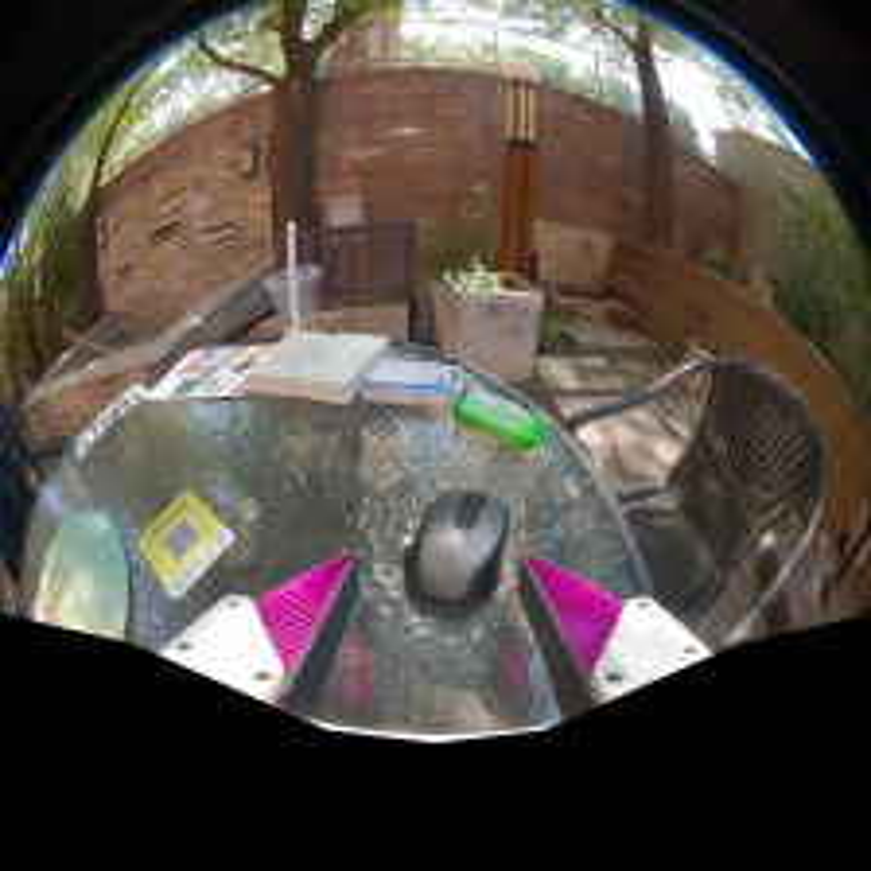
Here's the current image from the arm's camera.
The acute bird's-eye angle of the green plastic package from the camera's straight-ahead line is 58 degrees.
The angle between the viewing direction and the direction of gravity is 49 degrees.
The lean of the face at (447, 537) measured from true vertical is 83 degrees.
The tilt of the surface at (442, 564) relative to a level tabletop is 28 degrees.
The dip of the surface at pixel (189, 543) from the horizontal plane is 1 degree.
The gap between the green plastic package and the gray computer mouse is 91 millimeters.
